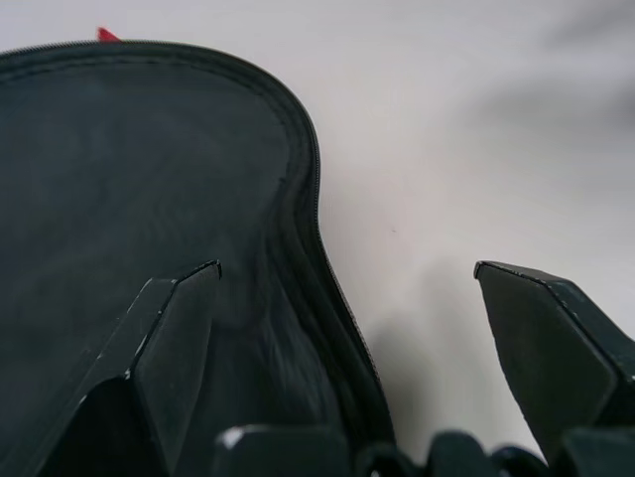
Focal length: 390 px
Depth to pixel 552,278, please. [centimetres]
Answer:
8.1 cm
Is pixel 599,424 nearer to the camera than pixel 321,372, or the other way round?
Answer:
pixel 599,424
Give me the depth of pixel 517,272. [centimetres]
Answer:
8.8 cm
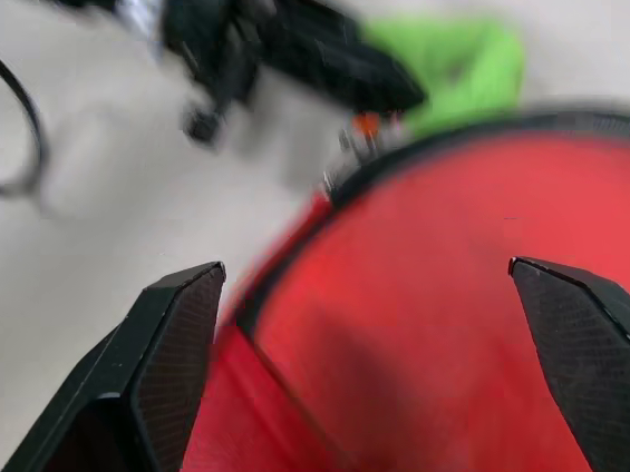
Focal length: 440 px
Depth to pixel 383,111, please. [centimetres]
Answer:
18.3 cm
Give me the depth of pixel 591,111. [centimetres]
Answer:
16.5 cm
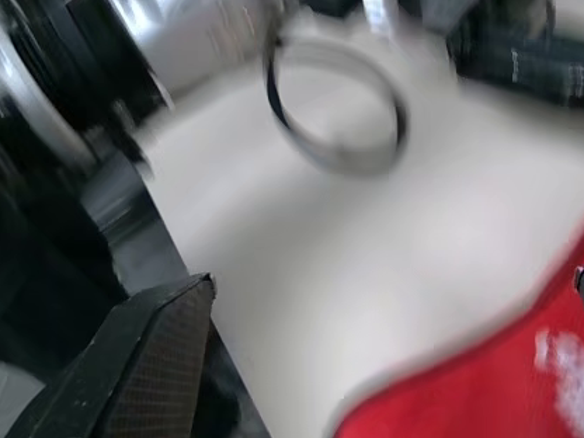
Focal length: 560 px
Depth to pixel 257,10, please. [centimetres]
Answer:
21.5 cm
Give me the depth of pixel 465,330. [centimetres]
Answer:
19.7 cm
